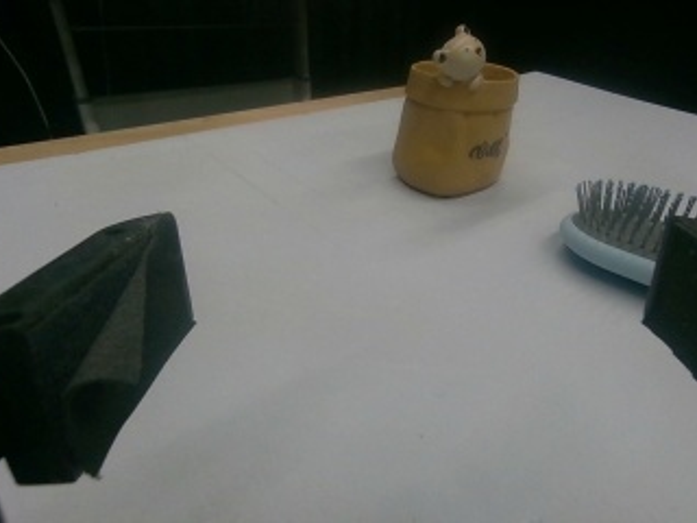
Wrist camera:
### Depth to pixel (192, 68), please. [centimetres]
approx. 169.2 centimetres

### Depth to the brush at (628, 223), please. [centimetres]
approx. 24.0 centimetres

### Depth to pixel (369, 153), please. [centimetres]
approx. 39.6 centimetres

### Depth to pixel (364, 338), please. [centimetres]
approx. 20.7 centimetres

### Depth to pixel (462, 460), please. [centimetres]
approx. 15.7 centimetres

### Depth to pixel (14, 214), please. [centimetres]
approx. 29.4 centimetres

